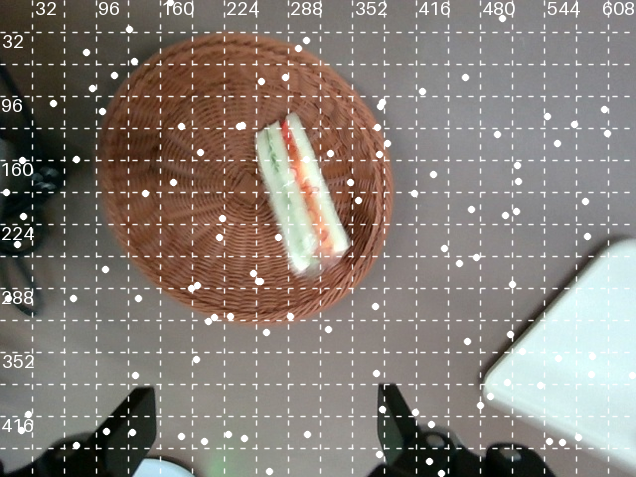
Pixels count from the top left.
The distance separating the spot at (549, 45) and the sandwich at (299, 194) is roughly 0.270 meters.
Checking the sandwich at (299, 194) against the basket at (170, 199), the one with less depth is the sandwich.
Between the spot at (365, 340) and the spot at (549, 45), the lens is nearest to the spot at (549, 45).
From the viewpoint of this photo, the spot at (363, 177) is 0.379 meters away.
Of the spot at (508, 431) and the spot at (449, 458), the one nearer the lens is the spot at (449, 458).
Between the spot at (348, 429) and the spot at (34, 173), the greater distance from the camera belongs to the spot at (348, 429).
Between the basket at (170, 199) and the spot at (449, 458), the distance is 0.387 meters.
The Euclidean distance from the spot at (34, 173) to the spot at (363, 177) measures 0.341 meters.
